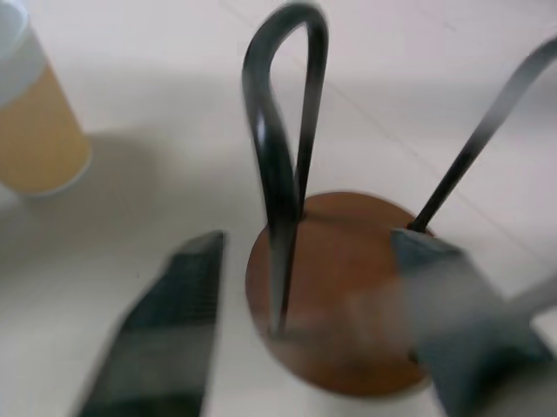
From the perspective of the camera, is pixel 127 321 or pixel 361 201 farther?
pixel 361 201

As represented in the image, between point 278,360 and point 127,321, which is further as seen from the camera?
point 278,360

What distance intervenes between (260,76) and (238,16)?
300mm

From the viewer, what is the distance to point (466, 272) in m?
0.073

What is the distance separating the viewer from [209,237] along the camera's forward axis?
92 mm

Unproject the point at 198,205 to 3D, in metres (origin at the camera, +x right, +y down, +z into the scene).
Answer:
(-0.045, -0.002, 0.204)

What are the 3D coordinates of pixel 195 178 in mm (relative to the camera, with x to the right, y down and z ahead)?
(-49, -19, 215)

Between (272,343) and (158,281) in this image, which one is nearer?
(158,281)

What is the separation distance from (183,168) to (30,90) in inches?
3.45

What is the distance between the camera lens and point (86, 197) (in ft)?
0.684

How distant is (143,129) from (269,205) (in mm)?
200

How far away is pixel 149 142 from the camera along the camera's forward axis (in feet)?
0.757

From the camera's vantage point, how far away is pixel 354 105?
0.837ft

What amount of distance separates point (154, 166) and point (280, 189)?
0.582 feet

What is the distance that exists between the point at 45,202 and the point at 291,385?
177 millimetres

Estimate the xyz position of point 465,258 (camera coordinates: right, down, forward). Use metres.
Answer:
(0.043, 0.011, 0.076)

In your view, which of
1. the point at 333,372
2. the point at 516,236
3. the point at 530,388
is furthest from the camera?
the point at 516,236

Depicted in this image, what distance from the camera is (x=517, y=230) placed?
0.201 meters

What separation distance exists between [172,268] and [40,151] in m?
0.155

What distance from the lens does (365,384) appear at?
15.3 cm

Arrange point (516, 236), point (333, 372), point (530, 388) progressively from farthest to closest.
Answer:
point (516, 236), point (333, 372), point (530, 388)

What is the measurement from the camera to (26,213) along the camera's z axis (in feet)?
0.668

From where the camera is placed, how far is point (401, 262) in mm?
95
